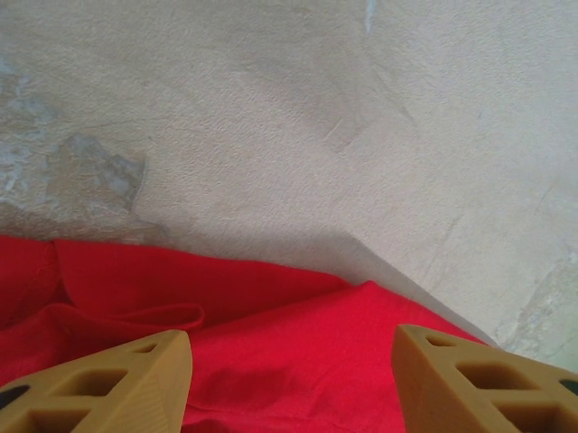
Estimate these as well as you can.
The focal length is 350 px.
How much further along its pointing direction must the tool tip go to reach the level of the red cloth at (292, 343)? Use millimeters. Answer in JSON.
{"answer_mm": 34}

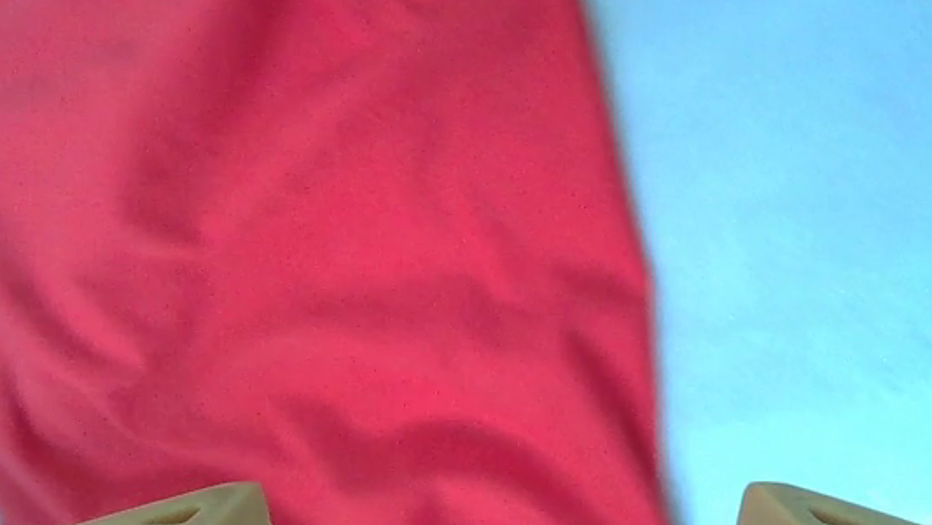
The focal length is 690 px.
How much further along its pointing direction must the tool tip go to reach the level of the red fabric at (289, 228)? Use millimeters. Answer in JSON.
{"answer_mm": 158}

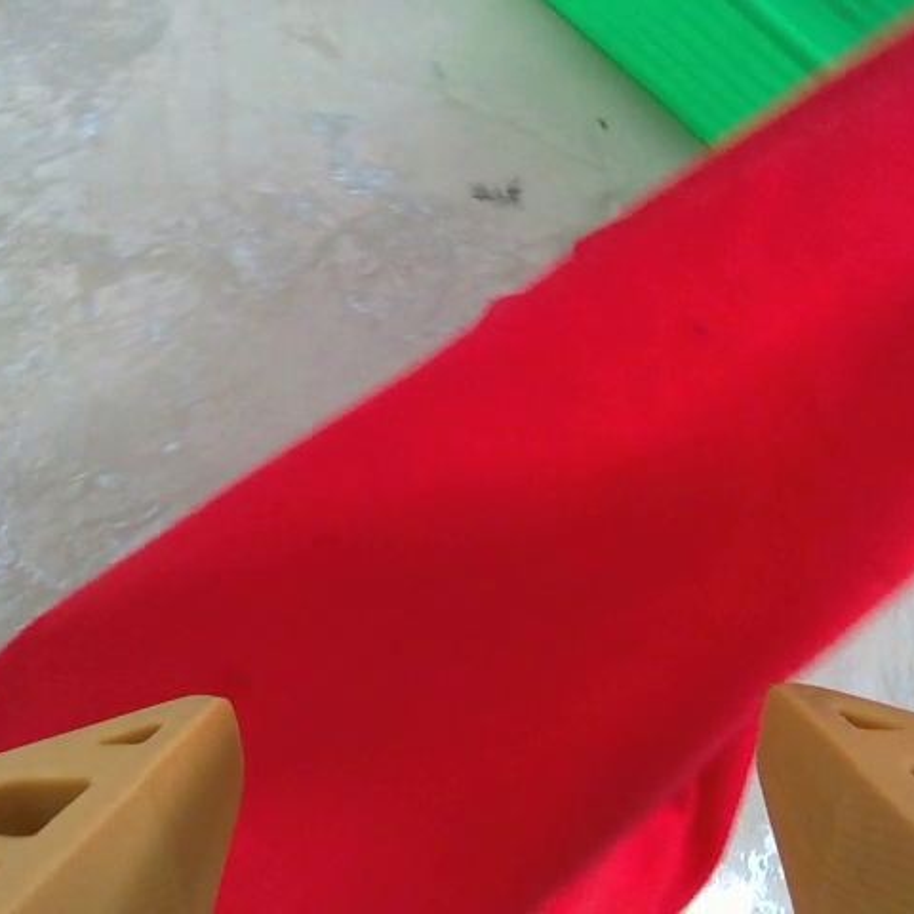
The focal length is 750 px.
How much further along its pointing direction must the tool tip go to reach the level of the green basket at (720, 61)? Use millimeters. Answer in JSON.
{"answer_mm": 389}

